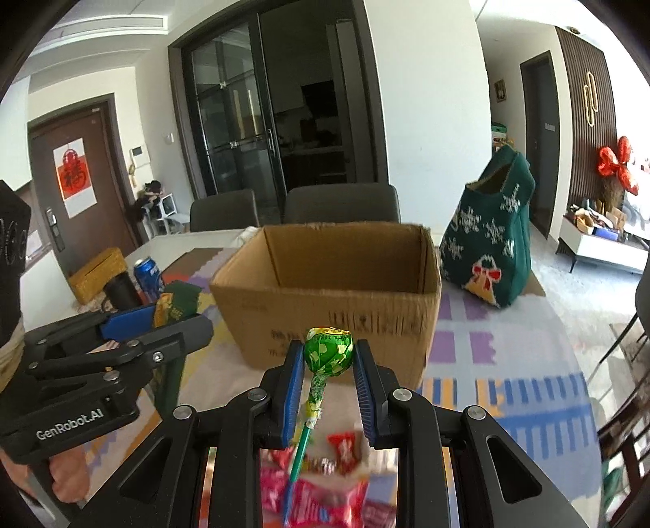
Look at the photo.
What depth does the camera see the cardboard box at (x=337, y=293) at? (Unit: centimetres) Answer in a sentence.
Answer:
The cardboard box at (x=337, y=293) appears at a camera distance of 20.5 cm.
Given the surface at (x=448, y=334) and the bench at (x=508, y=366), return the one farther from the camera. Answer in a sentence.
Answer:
Depth comparison of the surface at (x=448, y=334) and the bench at (x=508, y=366): the farther is the surface at (x=448, y=334).
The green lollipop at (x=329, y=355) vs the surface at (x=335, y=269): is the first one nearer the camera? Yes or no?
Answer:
Yes.
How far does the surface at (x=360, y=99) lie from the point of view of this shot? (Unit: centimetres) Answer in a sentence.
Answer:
The range from the camera to the surface at (x=360, y=99) is 120.3 cm.
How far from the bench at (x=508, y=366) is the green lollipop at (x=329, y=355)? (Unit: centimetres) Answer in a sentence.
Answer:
Measured point to point, the green lollipop at (x=329, y=355) and the bench at (x=508, y=366) are 30.1 cm apart.
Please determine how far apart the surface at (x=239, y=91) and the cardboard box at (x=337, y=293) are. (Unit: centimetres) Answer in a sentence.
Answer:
As the crow flies, the surface at (x=239, y=91) to the cardboard box at (x=337, y=293) is 186.1 cm.
